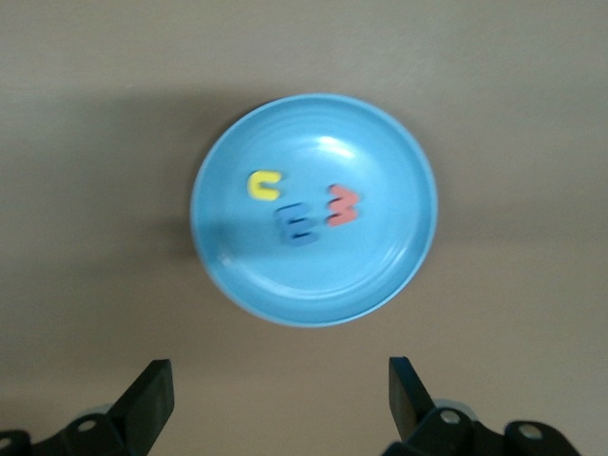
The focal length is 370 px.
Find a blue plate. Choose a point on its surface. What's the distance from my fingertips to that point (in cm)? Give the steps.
Where the fingertips would meet: pixel (281, 363), depth ≈ 16.4 cm
Blue plate: pixel (313, 211), depth ≈ 31.5 cm
Forward = object depth − fingertip depth = 31.5 − 16.4 = 15.1 cm
Right of the fingertips ≈ 1.8 cm
Down from the fingertips ≈ -7.5 cm
Total distance = √(forward² + right² + down²) = √(15.1² + 1.8² + (-7.5)²) = 17.0 cm
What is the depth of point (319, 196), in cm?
31.1
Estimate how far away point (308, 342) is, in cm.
36.7
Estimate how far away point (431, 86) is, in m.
0.290
